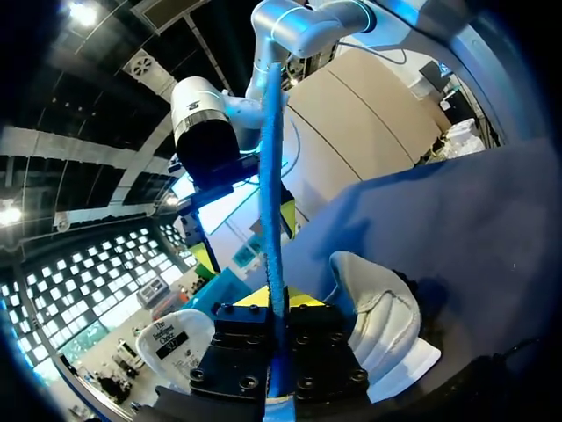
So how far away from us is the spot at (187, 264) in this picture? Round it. 7.64 m
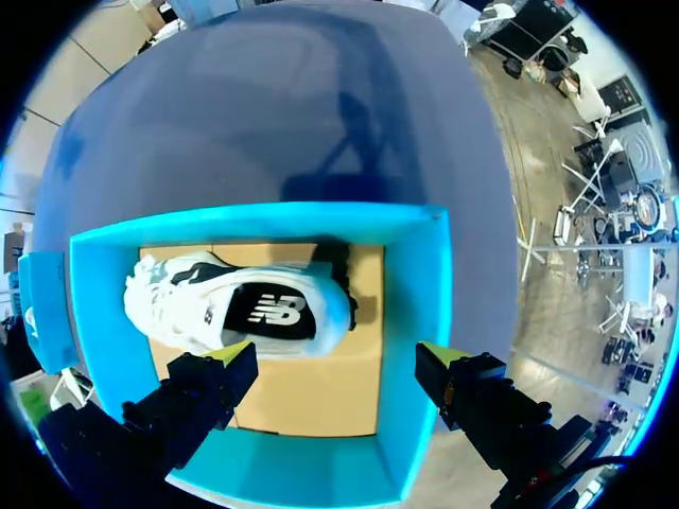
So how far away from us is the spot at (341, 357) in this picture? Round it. 0.26 m
